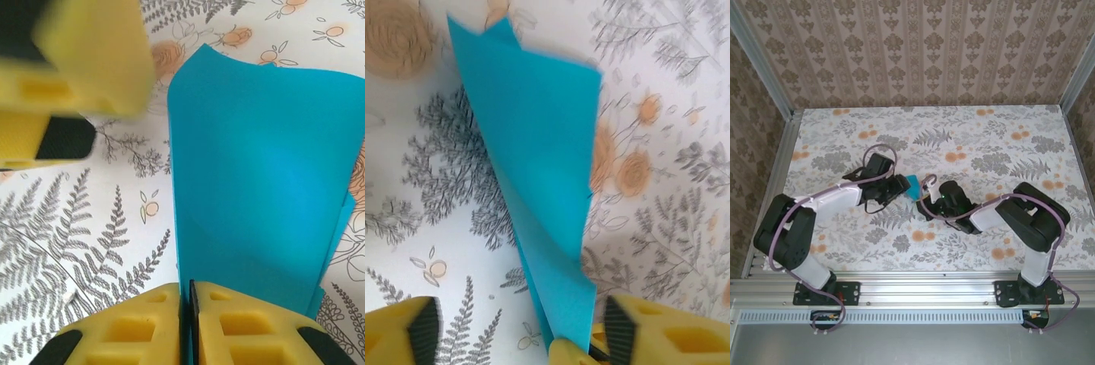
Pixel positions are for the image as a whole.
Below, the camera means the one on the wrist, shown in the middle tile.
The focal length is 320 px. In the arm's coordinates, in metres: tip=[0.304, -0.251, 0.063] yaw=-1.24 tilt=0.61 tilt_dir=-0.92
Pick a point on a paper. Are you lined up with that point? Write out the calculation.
Paper: at (537, 161)
Where the gripper would land if it went straight down: (453, 247)
Gap right in the picture ≈ 0.038 m
Gap up in the picture ≈ 0.034 m
Picture right, in the arm's axes = (cos(yaw), sin(yaw)) = (cos(-1.24), sin(-1.24)) = (0.325, -0.946)
Picture up, in the arm's axes = (-sin(yaw), cos(yaw)) = (0.946, 0.325)
Move = gap right × picture right + gap up × picture up = 0.038 × (0.325, -0.946) + 0.034 × (0.946, 0.325) = (0.045, -0.025) m
Goal = tip + move = (0.304, -0.251) + (0.045, -0.025) = (0.349, -0.276) m
Length of the move = √(0.045² + (-0.025)²) = 0.051 m
Lined up (within 0.02 m)? 0.051 ≥ 0.02, so no
